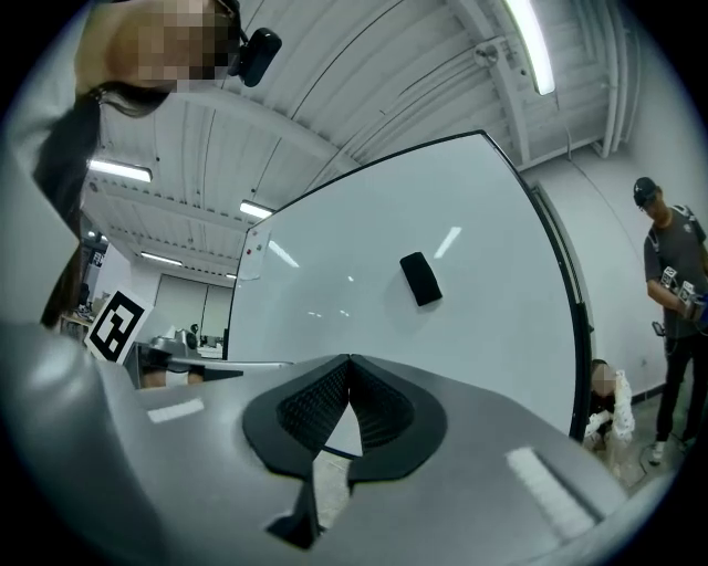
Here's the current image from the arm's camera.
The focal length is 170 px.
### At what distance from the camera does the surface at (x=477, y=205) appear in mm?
305 millimeters

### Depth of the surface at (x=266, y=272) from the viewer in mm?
595 millimeters

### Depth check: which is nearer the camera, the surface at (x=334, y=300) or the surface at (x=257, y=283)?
the surface at (x=334, y=300)

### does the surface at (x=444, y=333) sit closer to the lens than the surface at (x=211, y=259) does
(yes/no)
yes

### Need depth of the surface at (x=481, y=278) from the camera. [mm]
275 millimeters

